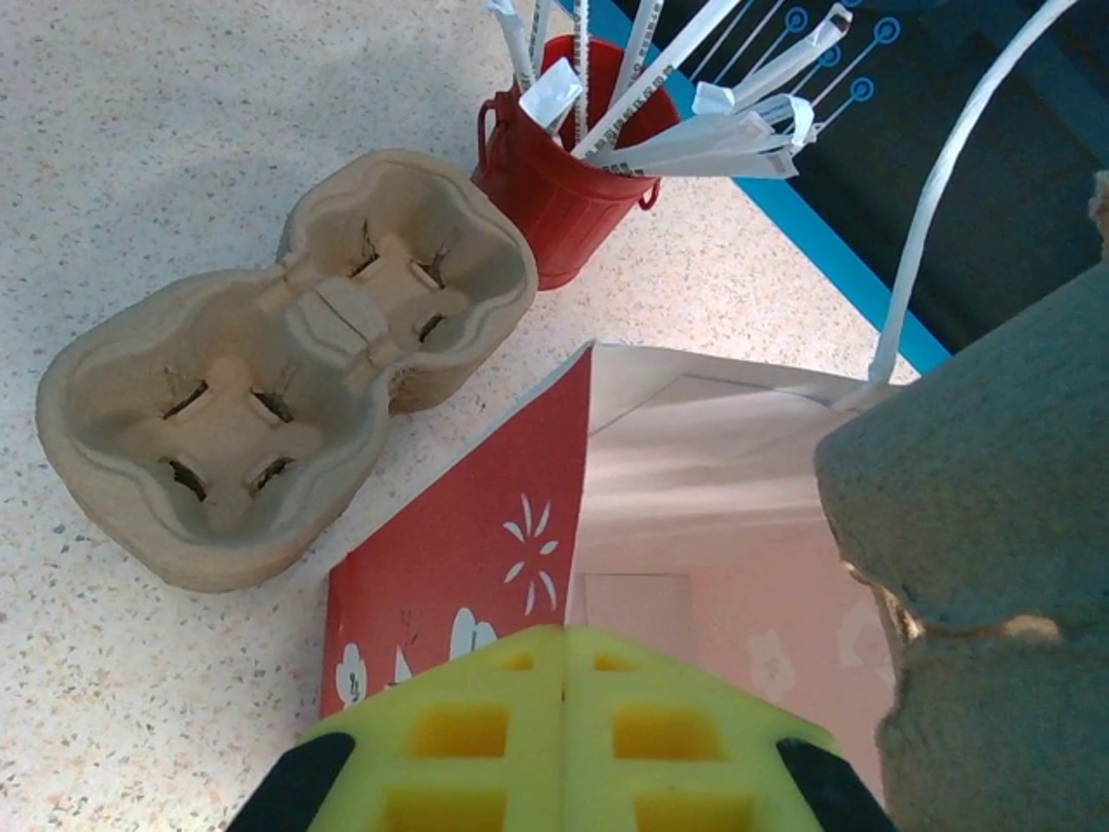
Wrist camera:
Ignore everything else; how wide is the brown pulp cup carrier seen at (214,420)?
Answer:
9.4 centimeters.
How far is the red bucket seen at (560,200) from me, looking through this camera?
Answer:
35.3 centimeters.
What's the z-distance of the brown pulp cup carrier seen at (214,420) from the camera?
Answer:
27.6 centimeters.
